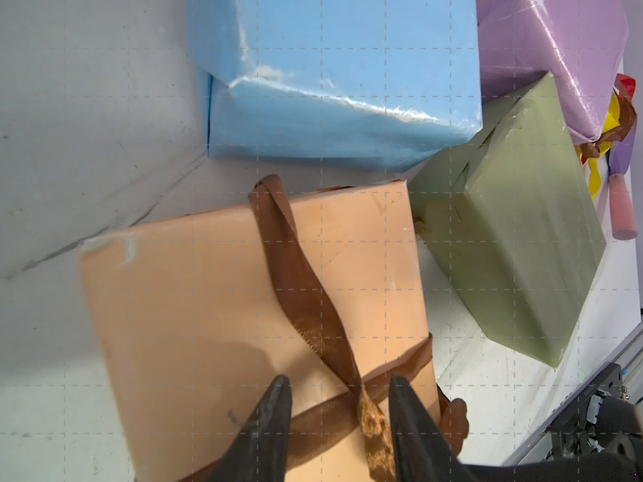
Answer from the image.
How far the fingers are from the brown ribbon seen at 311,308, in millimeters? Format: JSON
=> {"estimate_mm": 29}
